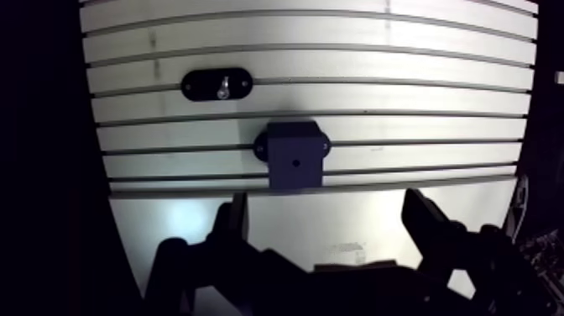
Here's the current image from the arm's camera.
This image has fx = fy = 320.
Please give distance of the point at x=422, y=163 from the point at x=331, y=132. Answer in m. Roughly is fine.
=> The vector from the point at x=422, y=163 to the point at x=331, y=132 has a length of 0.18m.
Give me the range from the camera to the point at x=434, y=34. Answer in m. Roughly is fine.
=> From the viewpoint of this photo, the point at x=434, y=34 is 0.43m away.
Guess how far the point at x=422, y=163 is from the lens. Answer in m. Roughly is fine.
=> The picture puts the point at x=422, y=163 at a depth of 0.51m.
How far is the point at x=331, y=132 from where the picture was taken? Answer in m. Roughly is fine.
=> The range from the camera to the point at x=331, y=132 is 0.49m.
